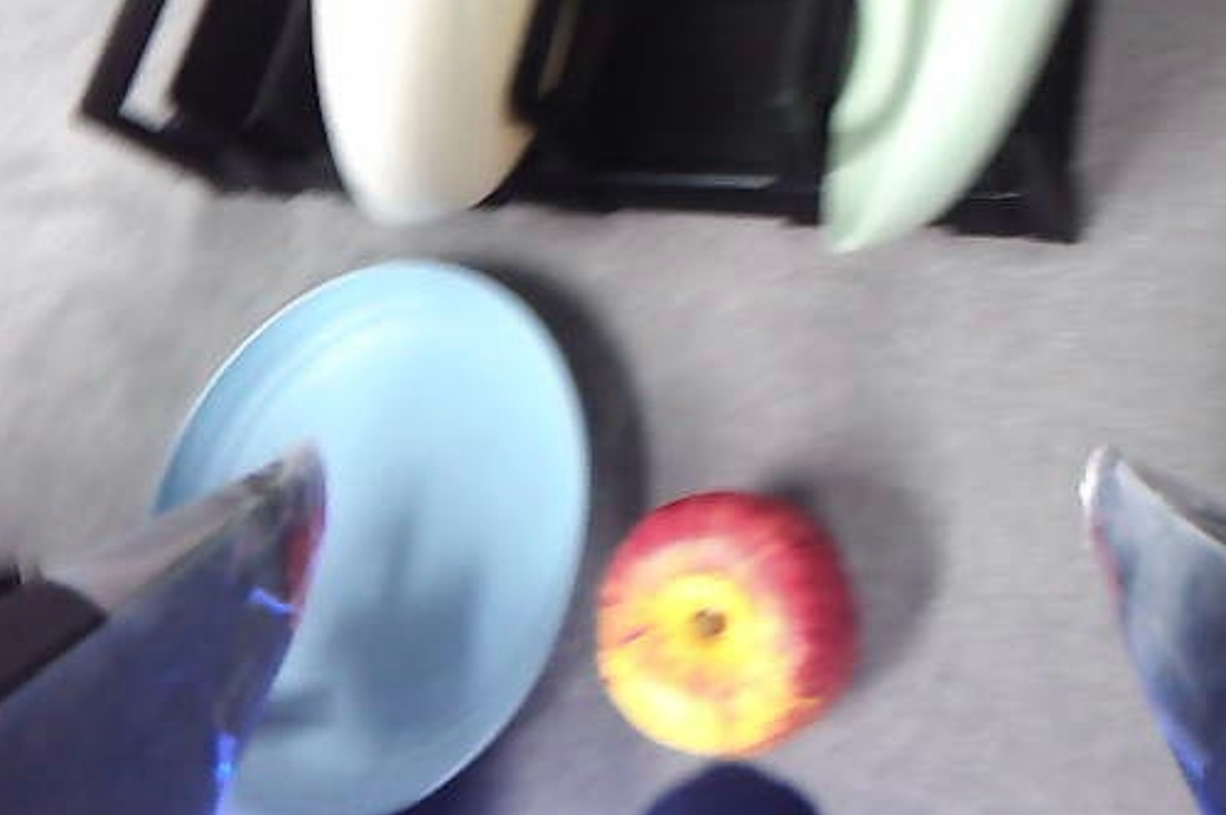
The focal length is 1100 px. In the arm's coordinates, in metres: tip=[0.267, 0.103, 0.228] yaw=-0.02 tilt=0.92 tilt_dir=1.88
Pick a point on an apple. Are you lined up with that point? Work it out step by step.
Apple: pixel (726, 602)
Where the gripper would land if it went straight down: (1006, 693)
Offset right in the picture ~ -0.069 m
Offset up in the picture ~ 0.022 m
Picture right, in the arm's axes = (cos(yaw), sin(yaw)) = (cos(-0.02), sin(-0.02)) = (1.000, -0.020)
Picture up, in the arm's axes = (-sin(yaw), cos(yaw)) = (0.020, 1.000)
Move = offset right * picture right + offset up * picture up = -0.069 * (1.000, -0.020) + 0.022 * (0.020, 1.000) = (-0.069, 0.023) m
New position = tip + move = (0.267, 0.103) + (-0.069, 0.023) = (0.198, 0.126) m
Distance to move = sqrt((-0.069)**2 + 0.023**2) = 0.073 m
Lined up (within 0.02 m)? 0.073 >= 0.02, so no
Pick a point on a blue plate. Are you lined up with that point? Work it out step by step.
Blue plate: pixel (431, 391)
Where the gripper would land if it went straight down: (1006, 693)
Offset right in the picture ~ -0.205 m
Offset up in the picture ~ 0.116 m
Picture right, in the arm's axes = (cos(yaw), sin(yaw)) = (cos(-0.02), sin(-0.02)) = (1.000, -0.020)
Picture up, in the arm's axes = (-sin(yaw), cos(yaw)) = (0.020, 1.000)
Move = offset right * picture right + offset up * picture up = -0.205 * (1.000, -0.020) + 0.116 * (0.020, 1.000) = (-0.203, 0.120) m
New position = tip + move = (0.267, 0.103) + (-0.203, 0.120) = (0.064, 0.223) m
Distance to move = sqrt((-0.203)**2 + 0.120**2) = 0.236 m
Lined up (within 0.02 m)? 0.236 >= 0.02, so no
